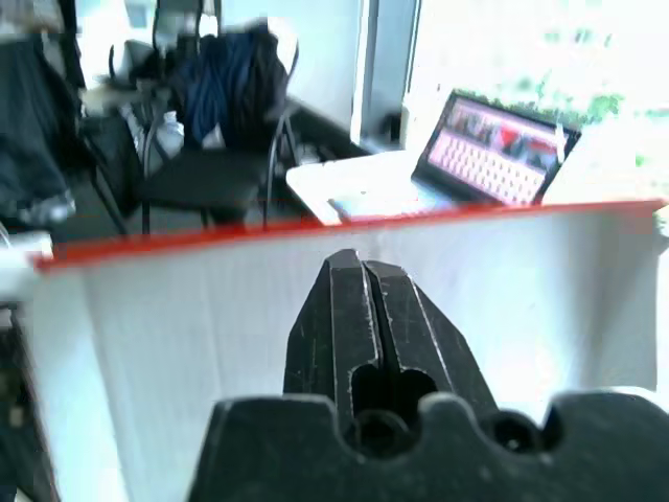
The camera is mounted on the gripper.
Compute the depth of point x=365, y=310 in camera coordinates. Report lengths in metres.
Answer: 0.071 m.
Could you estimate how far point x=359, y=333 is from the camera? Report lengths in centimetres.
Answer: 6.6 cm.
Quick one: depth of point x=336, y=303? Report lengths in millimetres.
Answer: 72 mm.
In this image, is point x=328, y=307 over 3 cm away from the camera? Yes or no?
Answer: Yes.
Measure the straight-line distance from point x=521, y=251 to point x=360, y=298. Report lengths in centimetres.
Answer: 18.3 cm.
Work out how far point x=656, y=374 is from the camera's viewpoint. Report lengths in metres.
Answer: 0.238 m.
